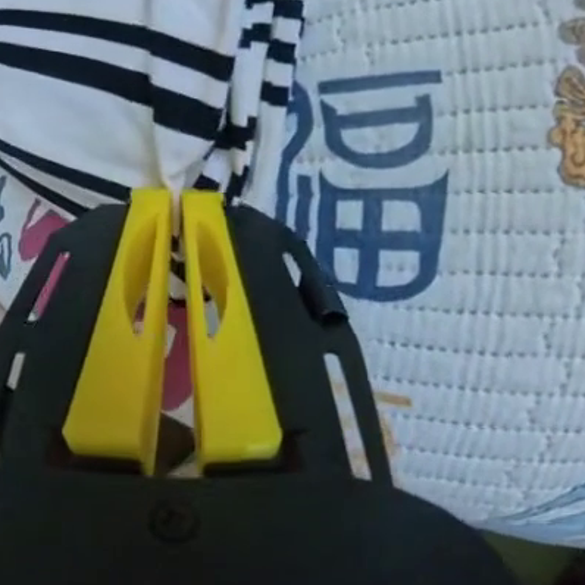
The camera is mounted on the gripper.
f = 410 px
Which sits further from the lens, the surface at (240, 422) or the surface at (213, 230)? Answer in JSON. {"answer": "surface at (213, 230)"}
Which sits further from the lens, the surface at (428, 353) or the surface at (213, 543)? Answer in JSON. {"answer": "surface at (428, 353)"}
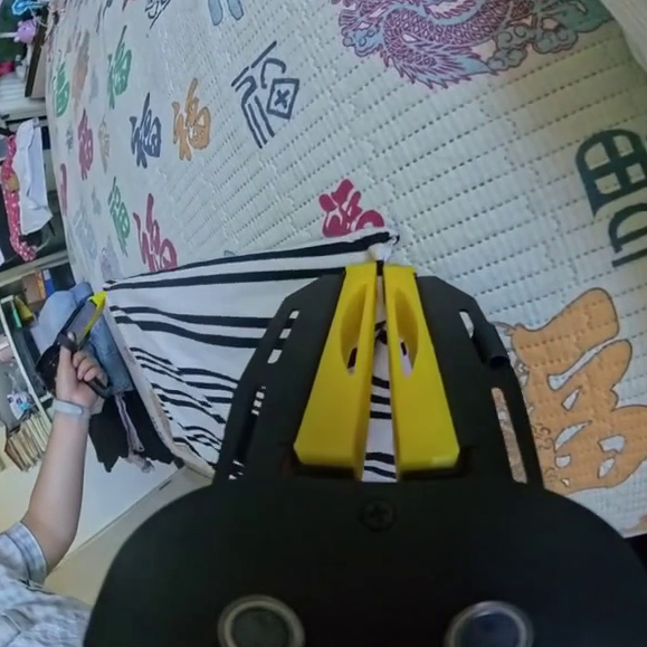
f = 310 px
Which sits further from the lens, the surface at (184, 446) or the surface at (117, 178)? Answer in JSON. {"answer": "surface at (184, 446)"}
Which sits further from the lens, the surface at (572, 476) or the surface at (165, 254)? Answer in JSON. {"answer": "surface at (165, 254)"}
